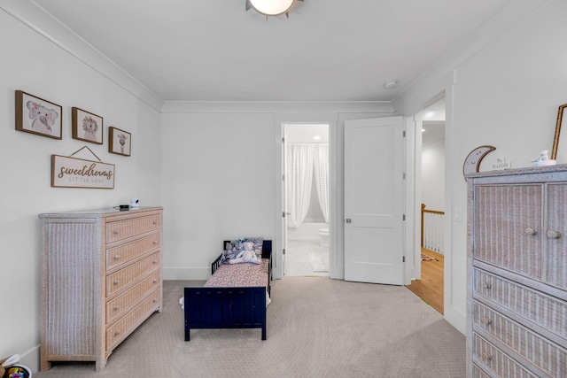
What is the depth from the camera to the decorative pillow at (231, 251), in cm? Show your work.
Edge pixels: (226, 240), (226, 263)
Real size across the view: about 31.3 cm
Apparent size = 263 - 240 = 23 px
Focal length: about 250 px
Depth = focal length * real size / apparent size = 250 * 31.3 / 23 = 340.2 cm
